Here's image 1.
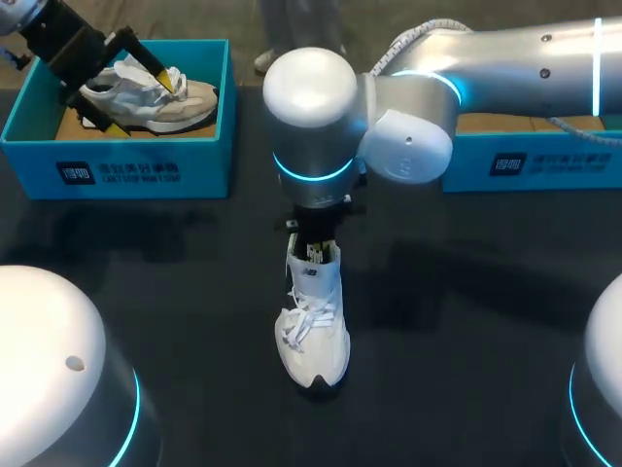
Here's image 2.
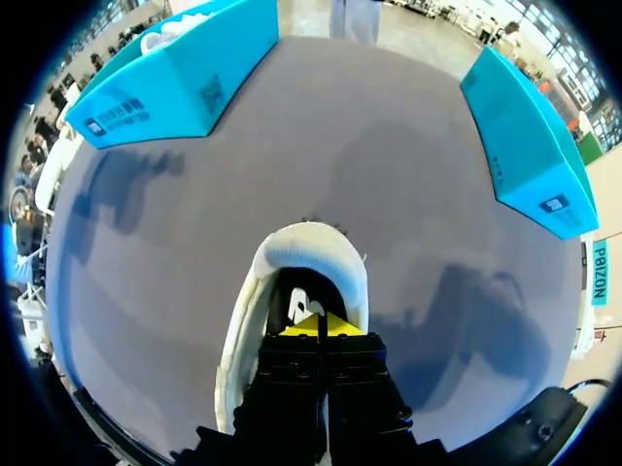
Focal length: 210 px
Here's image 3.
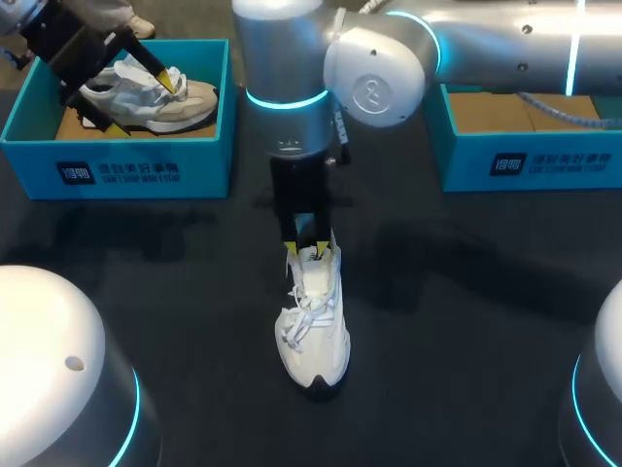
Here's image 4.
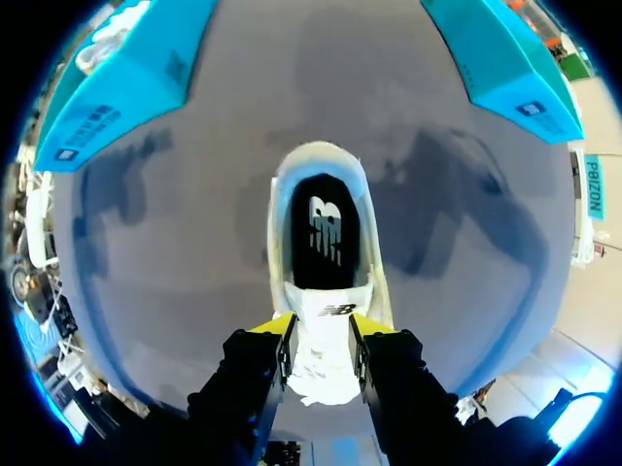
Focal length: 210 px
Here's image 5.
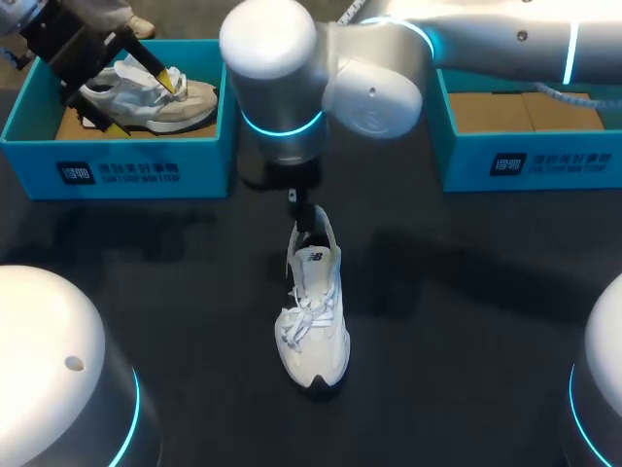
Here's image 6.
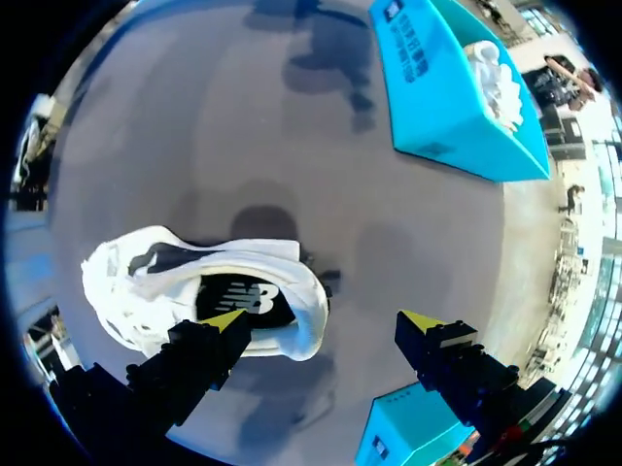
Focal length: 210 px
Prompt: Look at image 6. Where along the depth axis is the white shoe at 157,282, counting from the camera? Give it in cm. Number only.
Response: 9.6

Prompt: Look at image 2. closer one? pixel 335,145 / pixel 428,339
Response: pixel 428,339

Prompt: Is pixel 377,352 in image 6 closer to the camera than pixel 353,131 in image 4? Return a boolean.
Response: False

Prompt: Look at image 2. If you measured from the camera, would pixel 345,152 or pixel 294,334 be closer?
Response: pixel 294,334

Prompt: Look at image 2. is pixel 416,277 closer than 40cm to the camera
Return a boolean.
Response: True

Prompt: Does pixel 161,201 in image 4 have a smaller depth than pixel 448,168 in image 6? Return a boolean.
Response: True

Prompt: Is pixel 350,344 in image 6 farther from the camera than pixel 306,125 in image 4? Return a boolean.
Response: True

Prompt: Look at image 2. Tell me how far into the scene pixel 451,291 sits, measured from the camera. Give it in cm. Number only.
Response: 18.9

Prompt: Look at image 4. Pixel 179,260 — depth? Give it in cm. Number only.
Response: 20.7

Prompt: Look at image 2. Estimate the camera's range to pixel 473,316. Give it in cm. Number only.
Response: 18.5

